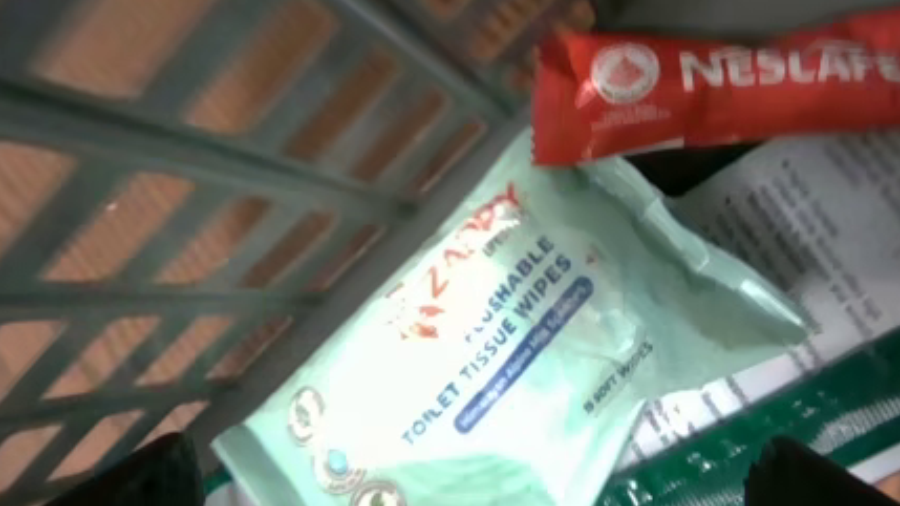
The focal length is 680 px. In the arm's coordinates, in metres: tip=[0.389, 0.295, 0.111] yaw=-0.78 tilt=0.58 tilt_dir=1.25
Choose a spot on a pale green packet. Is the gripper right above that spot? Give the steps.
Pale green packet: pixel (424, 456)
Where the gripper would land: (536, 402)
Error right in the image ≈ -0.026 m
Error up in the image ≈ -0.014 m
Image right, in the arm's axes = (cos(yaw), sin(yaw)) = (cos(-0.78), sin(-0.78)) = (0.711, -0.703)
Image up, in the arm's axes = (-sin(yaw), cos(yaw)) = (0.703, 0.711)
Move = error right * image right + error up * image up = -0.026 * (0.711, -0.703) + (-0.014) * (0.703, 0.711) = (-0.028, 0.008) m
New position = tip + move = (0.389, 0.295) + (-0.028, 0.008) = (0.361, 0.303) m
Distance to move = sqrt((-0.028)^2 + 0.008^2) = 0.029 m
Lined up (within 0.02 m)? 0.029 >= 0.02, so no
